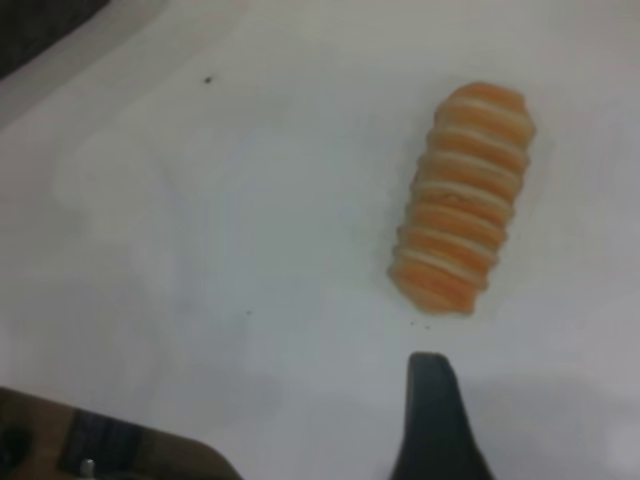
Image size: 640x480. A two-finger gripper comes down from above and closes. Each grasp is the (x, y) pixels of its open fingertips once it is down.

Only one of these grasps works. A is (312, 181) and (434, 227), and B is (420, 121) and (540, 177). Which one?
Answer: B

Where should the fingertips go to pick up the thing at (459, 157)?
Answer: [[394, 184], [530, 218]]

